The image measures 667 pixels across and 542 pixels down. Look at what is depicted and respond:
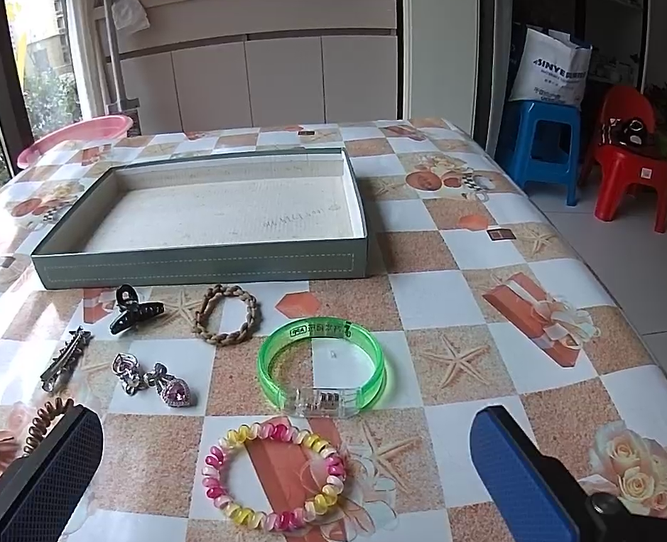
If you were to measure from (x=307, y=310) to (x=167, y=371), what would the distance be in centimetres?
11.1

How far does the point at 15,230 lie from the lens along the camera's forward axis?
0.419 m

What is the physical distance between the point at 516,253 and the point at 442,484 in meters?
0.238

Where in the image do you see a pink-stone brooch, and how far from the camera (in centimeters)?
(155, 378), 24.5 centimeters

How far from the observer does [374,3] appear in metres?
1.398

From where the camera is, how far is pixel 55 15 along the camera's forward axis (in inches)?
49.95

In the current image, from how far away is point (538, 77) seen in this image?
146.7 cm

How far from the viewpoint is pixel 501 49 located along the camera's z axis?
138.8 centimetres

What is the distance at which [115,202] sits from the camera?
18.83 inches

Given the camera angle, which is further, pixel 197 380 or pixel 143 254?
pixel 143 254

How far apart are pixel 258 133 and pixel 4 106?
1.044 meters

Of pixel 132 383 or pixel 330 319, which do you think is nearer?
pixel 132 383

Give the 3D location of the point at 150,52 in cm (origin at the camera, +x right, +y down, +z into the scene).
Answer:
(-68.4, -86.0, 144.0)

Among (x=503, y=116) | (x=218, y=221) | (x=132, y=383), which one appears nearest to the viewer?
(x=132, y=383)

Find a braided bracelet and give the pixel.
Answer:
[225, 315]

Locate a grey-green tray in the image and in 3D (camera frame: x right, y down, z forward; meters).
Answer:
(197, 267), at (-0.106, -0.003, 0.331)

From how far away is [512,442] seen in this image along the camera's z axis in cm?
8.8

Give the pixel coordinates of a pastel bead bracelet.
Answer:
(273, 474)

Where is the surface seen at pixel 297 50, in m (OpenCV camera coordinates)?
(-0.118, -0.831, 1.498)

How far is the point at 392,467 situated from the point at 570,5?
7.093 feet

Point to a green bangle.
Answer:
(321,366)

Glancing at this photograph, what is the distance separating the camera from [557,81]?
1435 mm
